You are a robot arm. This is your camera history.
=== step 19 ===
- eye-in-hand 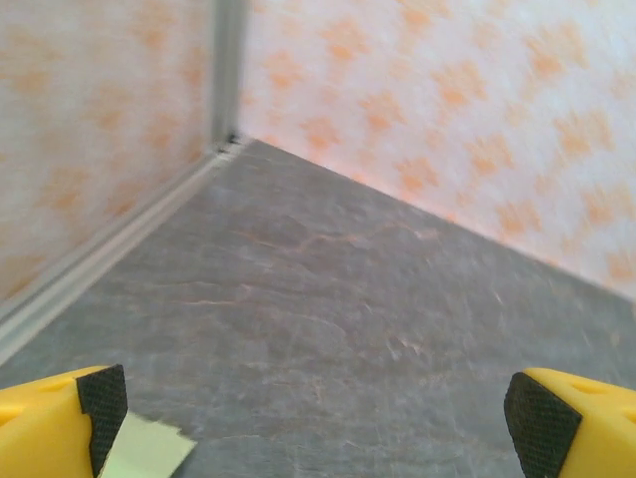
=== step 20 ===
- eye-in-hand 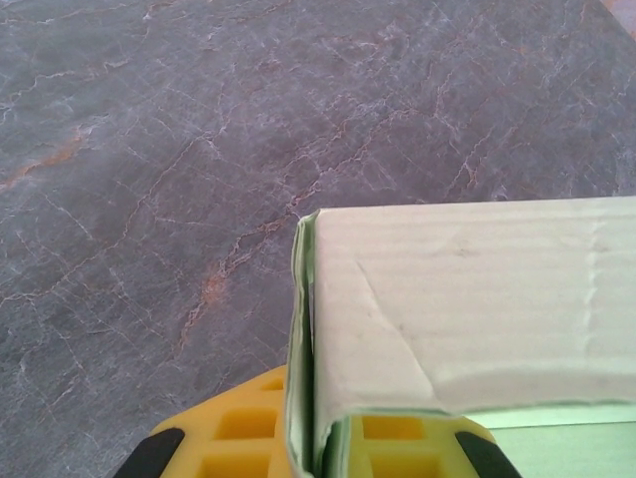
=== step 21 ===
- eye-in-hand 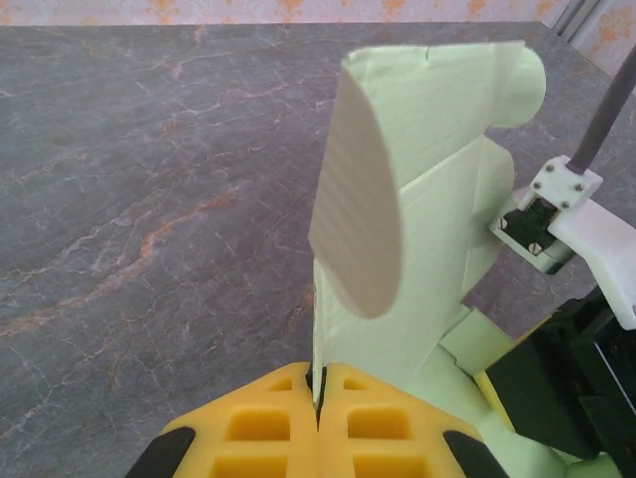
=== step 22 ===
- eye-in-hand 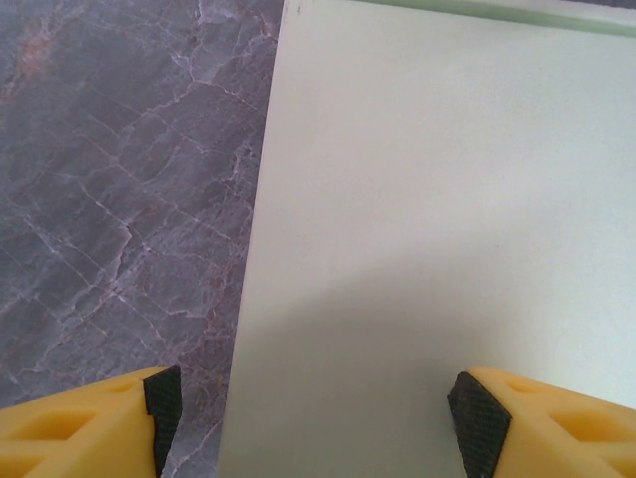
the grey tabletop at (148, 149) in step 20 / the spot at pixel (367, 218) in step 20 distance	0.178 m
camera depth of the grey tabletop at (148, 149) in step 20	0.207 m
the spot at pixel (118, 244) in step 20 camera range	0.183 m
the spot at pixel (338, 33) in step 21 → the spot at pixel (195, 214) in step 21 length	0.326 m
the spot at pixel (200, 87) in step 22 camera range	0.141 m
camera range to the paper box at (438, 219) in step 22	0.097 m
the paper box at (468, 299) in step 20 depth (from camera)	0.057 m
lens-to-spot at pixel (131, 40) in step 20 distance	0.230 m
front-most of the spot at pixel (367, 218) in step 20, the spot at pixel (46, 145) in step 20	the spot at pixel (367, 218) in step 20
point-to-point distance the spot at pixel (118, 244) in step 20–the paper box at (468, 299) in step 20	0.171 m
